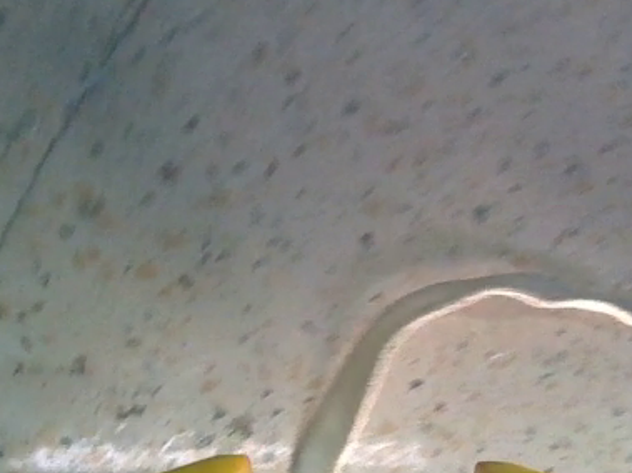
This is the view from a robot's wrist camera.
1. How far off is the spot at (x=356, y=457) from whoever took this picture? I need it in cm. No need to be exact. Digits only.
14
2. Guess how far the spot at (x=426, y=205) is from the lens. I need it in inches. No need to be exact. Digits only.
5
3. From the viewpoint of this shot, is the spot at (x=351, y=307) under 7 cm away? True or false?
False.
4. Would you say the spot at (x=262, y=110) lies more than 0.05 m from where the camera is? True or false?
True.
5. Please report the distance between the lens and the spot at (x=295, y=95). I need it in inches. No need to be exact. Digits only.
5
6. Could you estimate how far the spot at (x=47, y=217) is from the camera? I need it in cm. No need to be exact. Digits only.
11
